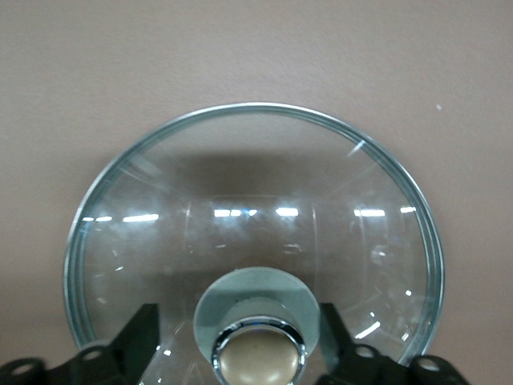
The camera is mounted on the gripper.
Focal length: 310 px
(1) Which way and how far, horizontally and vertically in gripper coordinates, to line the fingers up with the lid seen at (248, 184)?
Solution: 0.2 inches to the right, then 2.6 inches up
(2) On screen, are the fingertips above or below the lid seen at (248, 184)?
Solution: below
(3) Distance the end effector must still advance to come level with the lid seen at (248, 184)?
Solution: approximately 1.1 inches
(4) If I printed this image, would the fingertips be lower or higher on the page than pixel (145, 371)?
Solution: higher
